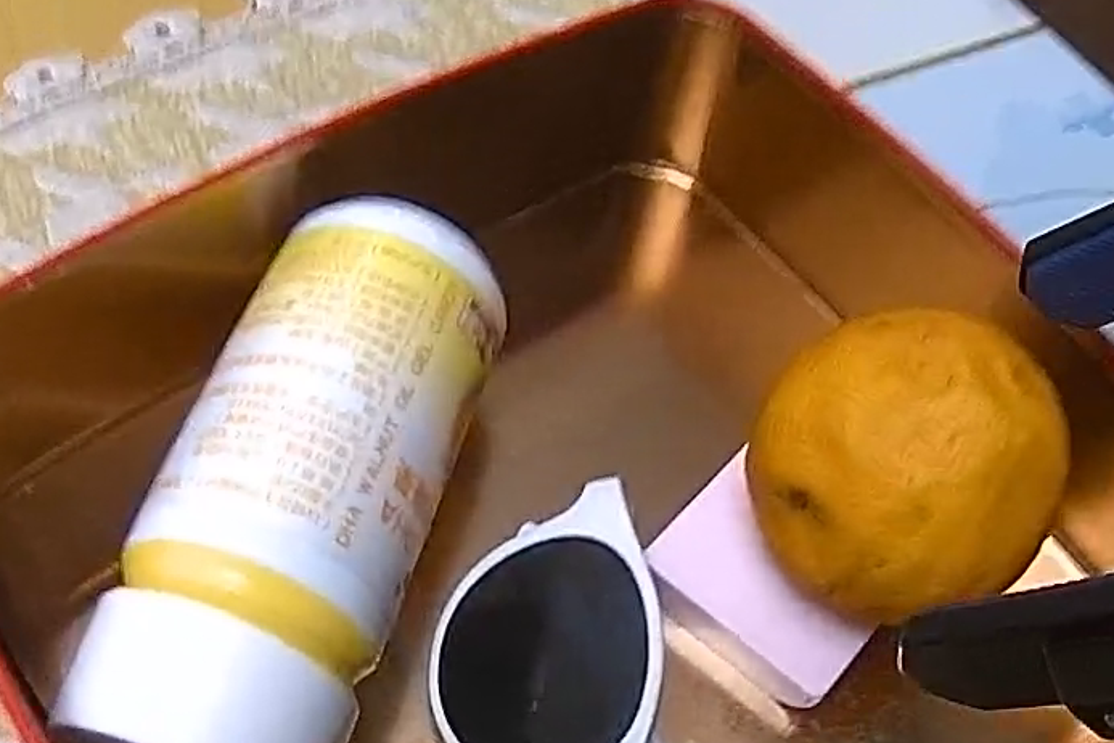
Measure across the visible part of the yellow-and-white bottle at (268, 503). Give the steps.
Real span ≈ 4.2 cm
Endpoints: (161, 462), (416, 560)
Span in pixels = √((416 − 161)² + (560 − 462)²) = 273 px
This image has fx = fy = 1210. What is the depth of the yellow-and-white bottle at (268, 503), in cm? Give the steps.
Depth = focal length × real span / span in pixels = 1210 × 4.2 / 273 = 18.6 cm
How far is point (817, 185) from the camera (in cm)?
23.8
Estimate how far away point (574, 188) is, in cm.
25.5
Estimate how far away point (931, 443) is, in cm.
17.9
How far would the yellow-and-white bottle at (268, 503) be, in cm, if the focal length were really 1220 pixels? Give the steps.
Depth = focal length × real span / span in pixels = 1220 × 4.2 / 273 = 18.8 cm
